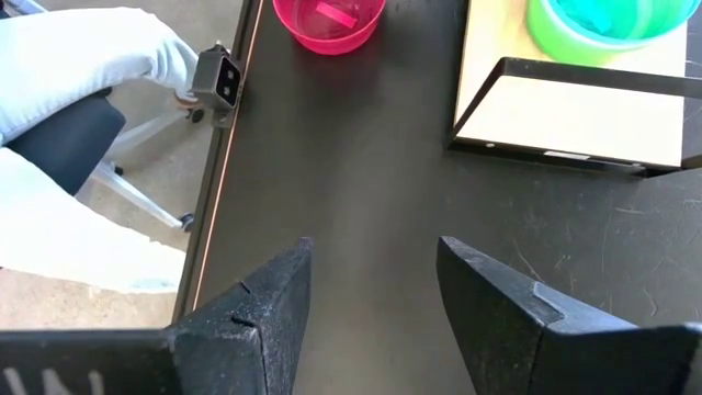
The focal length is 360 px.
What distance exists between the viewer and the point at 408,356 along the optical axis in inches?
13.56

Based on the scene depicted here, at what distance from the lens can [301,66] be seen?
0.399 meters

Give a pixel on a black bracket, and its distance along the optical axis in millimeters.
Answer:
(548, 154), 331 millimeters

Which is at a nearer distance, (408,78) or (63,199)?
(408,78)

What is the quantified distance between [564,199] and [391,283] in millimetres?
192

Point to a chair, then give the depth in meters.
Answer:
(76, 121), 0.761 meters

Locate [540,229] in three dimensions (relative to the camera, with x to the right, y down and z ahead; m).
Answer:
(0.188, 0.032, 0.350)

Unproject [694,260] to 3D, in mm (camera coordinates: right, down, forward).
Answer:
(326, 60, 334)

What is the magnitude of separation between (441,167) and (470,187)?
35 mm

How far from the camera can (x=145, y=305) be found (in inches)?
46.51

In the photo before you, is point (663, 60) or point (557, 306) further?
point (663, 60)

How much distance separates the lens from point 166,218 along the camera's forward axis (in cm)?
117.3

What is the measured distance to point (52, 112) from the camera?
743 millimetres

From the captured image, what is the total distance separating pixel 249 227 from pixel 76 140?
0.646 metres

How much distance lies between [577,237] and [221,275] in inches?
14.23

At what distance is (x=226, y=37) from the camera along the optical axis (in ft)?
4.163

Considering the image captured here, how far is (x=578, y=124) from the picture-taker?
31.8 cm

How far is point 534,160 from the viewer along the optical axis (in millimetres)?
358
